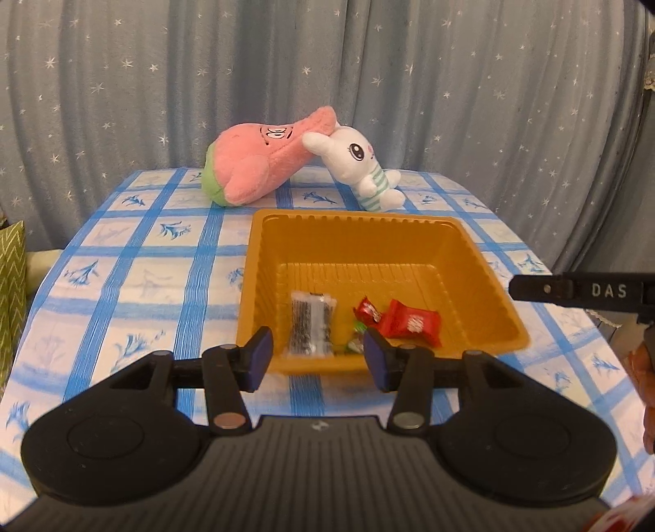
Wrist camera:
Hey, which is nearer the camera, the surface at <423, 164> or the surface at <158, 252>?
The surface at <158, 252>.
Is the camera more than 300 millimeters away from the surface at <457, 82>?
Yep.
How far is the surface at <484, 166> from me, looking through this camera? Measure in mm.
About 780 millimeters.
How far off is the surface at <62, 284> from whoever took this picture? Measure in mm.
About 302 millimeters.
Tell me the distance between the surface at <457, 82> and the surface at <217, 223>. Measure in mm.
About 684 millimeters.
Depth estimate for the surface at <217, 223>, please. Measure in mm.
About 451 millimeters.
What is the distance between the surface at <62, 284> and the surface at <484, 166>, measured point to point? Measure in mm.
About 1009 millimeters.
distance camera the surface at <190, 325>
Measure in mm.
About 296 millimeters.
